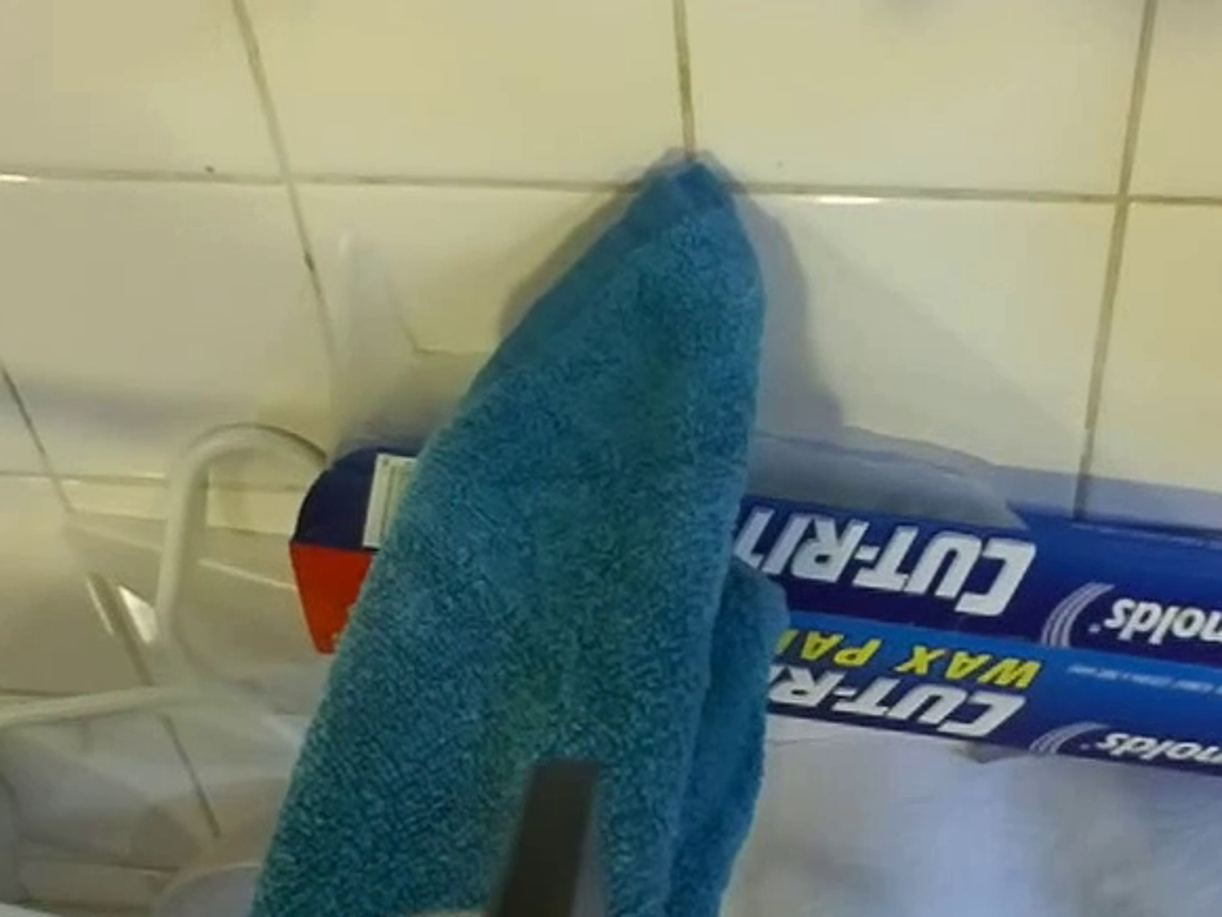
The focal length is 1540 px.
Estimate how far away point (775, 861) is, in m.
0.524
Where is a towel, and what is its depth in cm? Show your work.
Pixel: (562, 632)
Edges: (379, 555), (765, 685)
Span in the image = √((765 − 379)² + (685 − 555)²) = 407 px
Actual span ≈ 9.1 cm
Depth = focal length × actual span / span in the image = 1540 × 9.1 / 407 = 34.4 cm
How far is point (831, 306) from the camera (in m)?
0.421
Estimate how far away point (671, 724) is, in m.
0.304
